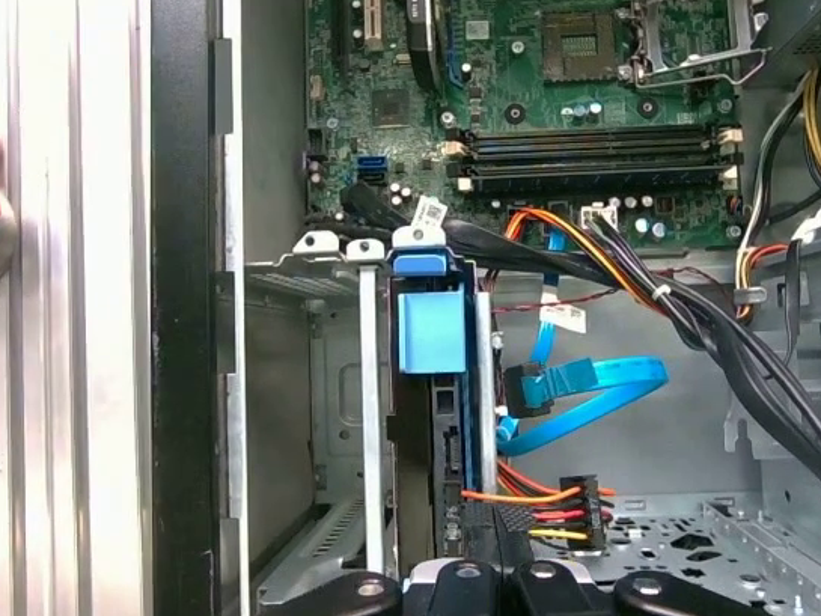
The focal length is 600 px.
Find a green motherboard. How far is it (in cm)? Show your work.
Pixel: (535, 38)
Edge pixels: (309, 92), (732, 92)
Size in pixels = 732 − 309 = 423 px
True size ≈ 24.0 cm
Distance from the camera = focal length × true size ÷ size in pixels = 600 × 24.0 ÷ 423 = 34.0 cm
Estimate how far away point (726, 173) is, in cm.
31.2
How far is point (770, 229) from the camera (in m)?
0.34
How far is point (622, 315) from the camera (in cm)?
34.9
